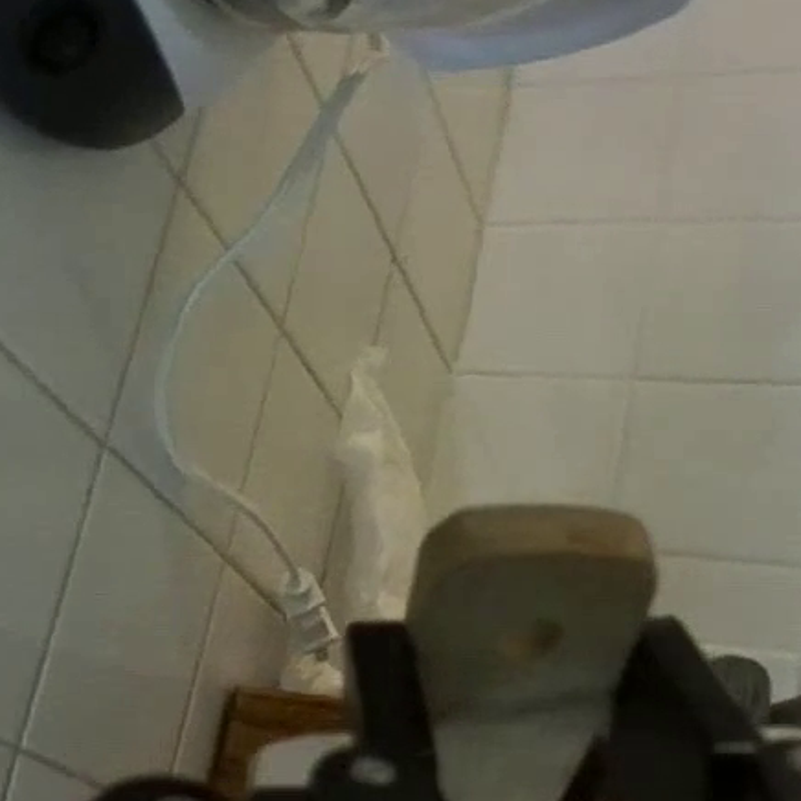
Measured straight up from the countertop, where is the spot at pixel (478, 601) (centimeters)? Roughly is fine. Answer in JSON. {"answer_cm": 21}
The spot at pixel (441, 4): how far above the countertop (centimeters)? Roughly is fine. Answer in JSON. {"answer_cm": 11}
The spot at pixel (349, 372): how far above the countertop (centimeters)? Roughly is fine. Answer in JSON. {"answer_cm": 0}
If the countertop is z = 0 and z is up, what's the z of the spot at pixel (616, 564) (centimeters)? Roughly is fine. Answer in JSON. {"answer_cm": 22}
